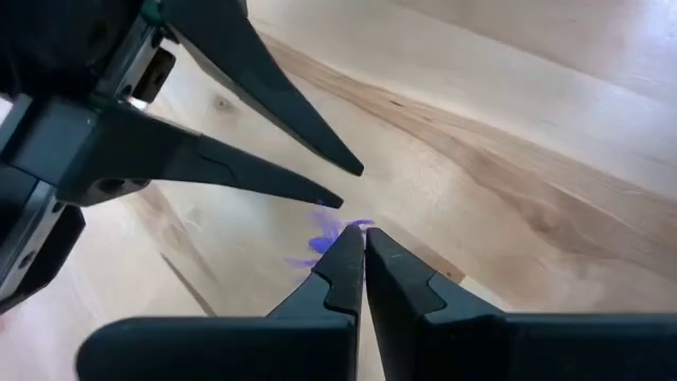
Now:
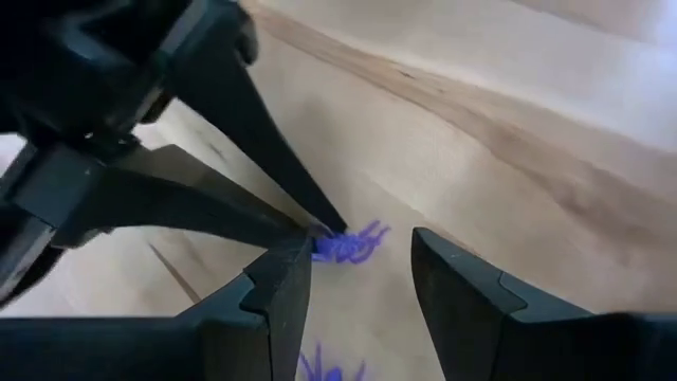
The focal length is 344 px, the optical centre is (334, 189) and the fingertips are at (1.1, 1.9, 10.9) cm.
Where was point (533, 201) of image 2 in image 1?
[505, 221]
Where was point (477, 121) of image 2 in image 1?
[458, 147]
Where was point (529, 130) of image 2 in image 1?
[504, 156]
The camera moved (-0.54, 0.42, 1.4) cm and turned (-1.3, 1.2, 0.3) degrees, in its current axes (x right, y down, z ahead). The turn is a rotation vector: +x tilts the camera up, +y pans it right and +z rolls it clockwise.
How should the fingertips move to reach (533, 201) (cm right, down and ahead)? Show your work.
Same point in image 1: (505, 221)
Lens distortion: small
Without the rotation = (505, 221) rotated by (1.3, -1.2, -0.3) degrees = (496, 212)
Shift in x = 496 - 533 = -37 px
Pixels from centre = 496 - 334 = 162 px
Depth = (focal length * move right - pixels from centre * move ahead) / shift = (344 * (-0.54) - 162 * 1.4) / (-37) = (-185.76 - 226.8) / (-37) = -412.56 / (-37) = 11.2 cm
Right of the camera = (x - centre x) * depth / focal length = (533 - 334) * 11.2 / 344 = 6.5 cm
Down from the camera = (y - centre y) * depth / focal length = (201 - 189) * 11.2 / 344 = 0.4 cm
From the fingertips = (right, down, depth) - fingertips = (6.5, 0.4, 11.2) - (1.1, 1.9, 10.9) = (5.4, -1.5, 0.3) cm
Is that point where the fingertips would close? no
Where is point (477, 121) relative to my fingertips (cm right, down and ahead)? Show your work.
Same point in image 1: (458, 147)
Lens distortion: small
Without the rotation = (458, 147) rotated by (1.3, -1.2, -0.3) degrees = (450, 139)
Shift in x = 450 - 477 = -27 px
Pixels from centre = 450 - 334 = 116 px
Depth = (focal length * move right - pixels from centre * move ahead) / shift = (344 * (-0.54) - 116 * 1.4) / (-27) = (-185.76 - 162.4) / (-27) = -348.16 / (-27) = 12.9 cm
Right of the camera = (x - centre x) * depth / focal length = (477 - 334) * 12.9 / 344 = 5.4 cm
Down from the camera = (y - centre y) * depth / focal length = (121 - 189) * 12.9 / 344 = -2.6 cm
From the fingertips = (right, down, depth) - fingertips = (5.4, -2.6, 12.9) - (1.1, 1.9, 10.9) = (4.3, -4.5, 2.0) cm
Is that point where the fingertips would close? no
